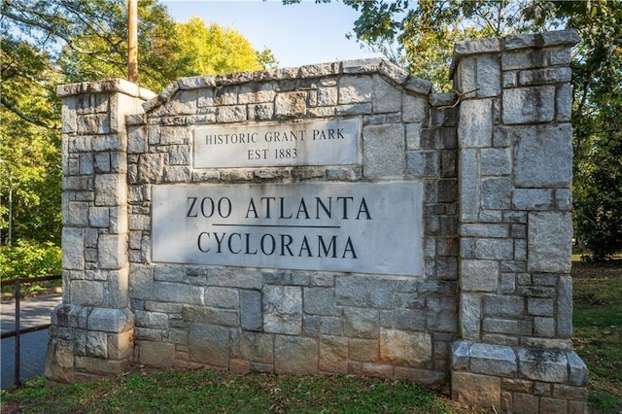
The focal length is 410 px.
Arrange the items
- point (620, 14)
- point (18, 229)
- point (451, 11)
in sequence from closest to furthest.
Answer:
point (620, 14) → point (451, 11) → point (18, 229)

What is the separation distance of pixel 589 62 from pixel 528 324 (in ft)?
11.7

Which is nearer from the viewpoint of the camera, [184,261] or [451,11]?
[184,261]

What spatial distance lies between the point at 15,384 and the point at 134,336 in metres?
1.66

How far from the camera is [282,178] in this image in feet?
12.5

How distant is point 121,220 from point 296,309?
1.99 meters

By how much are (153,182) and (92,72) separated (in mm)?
7654

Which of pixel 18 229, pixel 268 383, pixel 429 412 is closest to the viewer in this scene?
pixel 429 412

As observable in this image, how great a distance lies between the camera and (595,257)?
12.9 meters

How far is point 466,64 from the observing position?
323 cm

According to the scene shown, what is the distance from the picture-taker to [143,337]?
13.7ft

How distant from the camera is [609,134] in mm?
8133

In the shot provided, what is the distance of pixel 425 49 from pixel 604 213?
7.71 m

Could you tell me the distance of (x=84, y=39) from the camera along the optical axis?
10.2m

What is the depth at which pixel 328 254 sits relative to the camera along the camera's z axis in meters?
3.67

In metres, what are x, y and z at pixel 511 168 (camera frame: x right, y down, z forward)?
(1.51, -0.29, 3.11)

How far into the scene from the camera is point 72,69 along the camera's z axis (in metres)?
10.1

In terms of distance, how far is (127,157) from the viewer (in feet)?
13.9

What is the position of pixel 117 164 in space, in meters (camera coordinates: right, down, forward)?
(-1.95, -0.43, 4.15)

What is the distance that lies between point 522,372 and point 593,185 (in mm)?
9385

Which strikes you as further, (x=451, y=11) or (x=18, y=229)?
(x=18, y=229)

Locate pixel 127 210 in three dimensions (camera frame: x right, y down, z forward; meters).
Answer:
(-1.88, 0.03, 4.22)

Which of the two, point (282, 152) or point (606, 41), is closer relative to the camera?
point (282, 152)
